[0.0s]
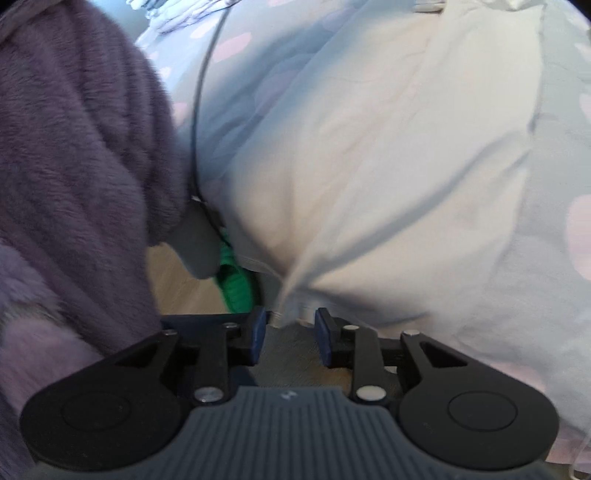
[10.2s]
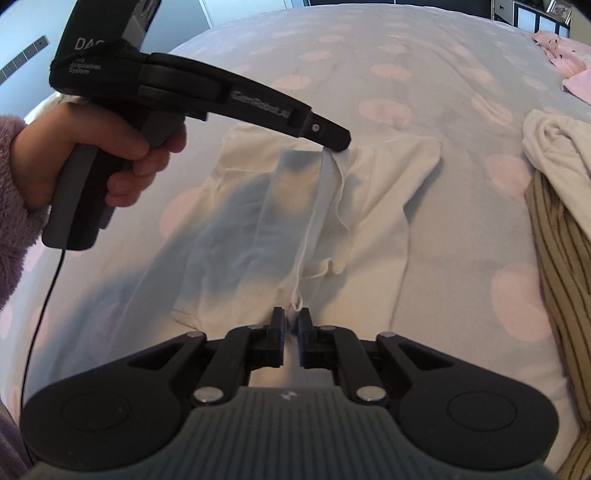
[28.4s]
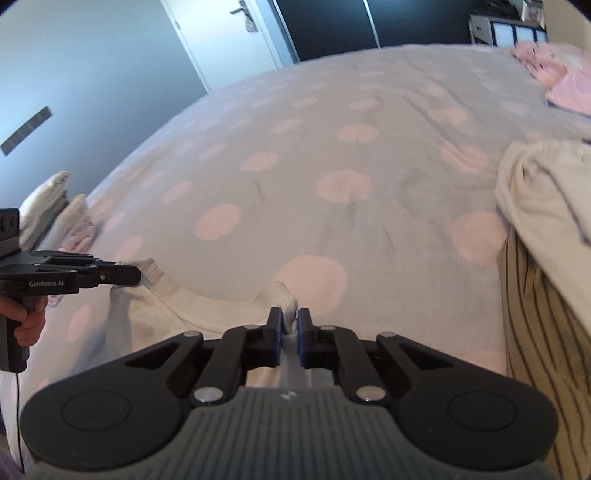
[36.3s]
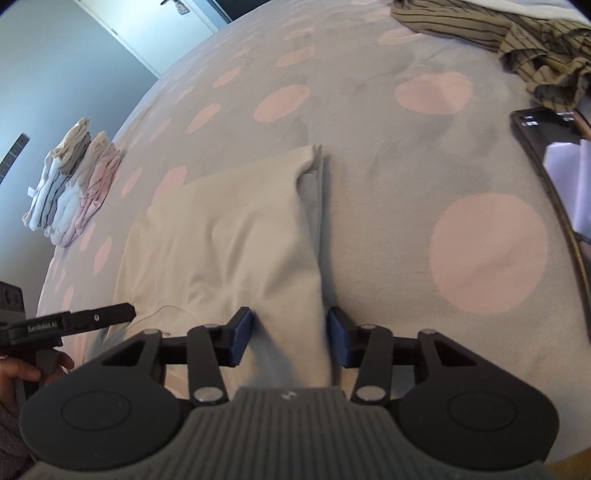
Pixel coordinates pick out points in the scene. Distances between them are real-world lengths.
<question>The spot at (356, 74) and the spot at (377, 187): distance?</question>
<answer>17.0 centimetres</answer>
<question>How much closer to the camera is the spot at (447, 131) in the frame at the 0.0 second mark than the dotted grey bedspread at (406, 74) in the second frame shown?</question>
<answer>22.5 centimetres</answer>
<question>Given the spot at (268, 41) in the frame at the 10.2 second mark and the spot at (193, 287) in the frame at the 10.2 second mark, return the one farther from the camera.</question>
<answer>the spot at (268, 41) in the frame at the 10.2 second mark</answer>
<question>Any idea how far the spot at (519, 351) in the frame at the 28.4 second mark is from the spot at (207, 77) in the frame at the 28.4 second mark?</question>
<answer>301.2 centimetres</answer>
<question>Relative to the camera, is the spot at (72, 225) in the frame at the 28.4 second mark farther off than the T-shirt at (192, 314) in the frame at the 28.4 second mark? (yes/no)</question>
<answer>yes</answer>
